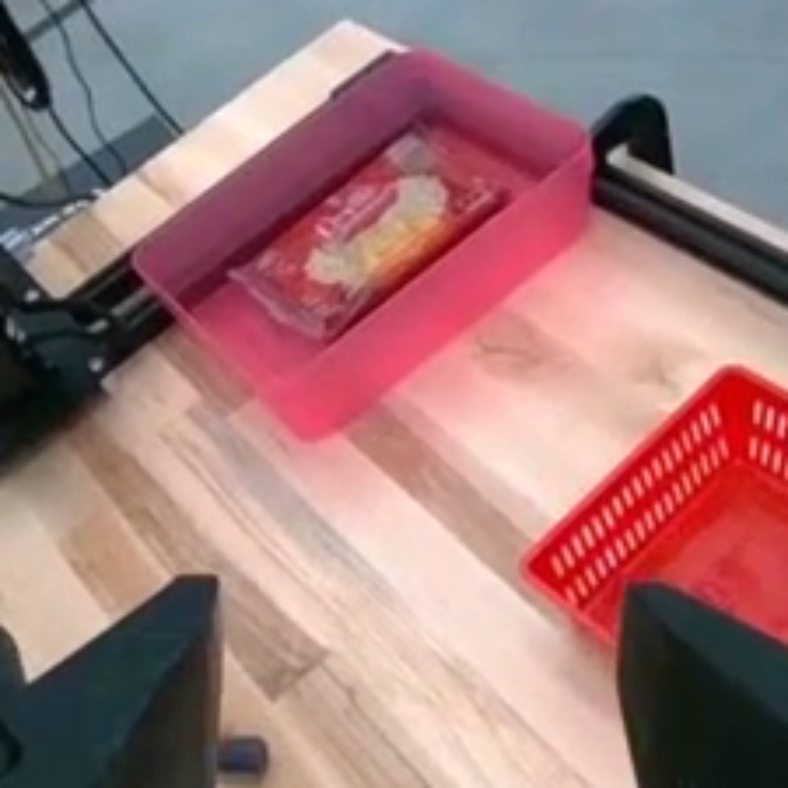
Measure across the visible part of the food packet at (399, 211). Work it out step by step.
Actual span ≈ 17.7 cm
Edges: (274, 313), (468, 157)
Span in pixels = √((468 − 274)² + (313 − 157)²) = 249 px
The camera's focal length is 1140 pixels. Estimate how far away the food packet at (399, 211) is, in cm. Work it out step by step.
Depth = focal length × actual span / span in pixels = 1140 × 17.7 / 249 = 81.0 cm
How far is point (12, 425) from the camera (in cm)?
76.2
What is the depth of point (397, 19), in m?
2.582
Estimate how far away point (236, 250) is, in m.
0.793
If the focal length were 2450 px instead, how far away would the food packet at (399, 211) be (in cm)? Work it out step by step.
Depth = focal length × actual span / span in pixels = 2450 × 17.7 / 249 = 174.2 cm
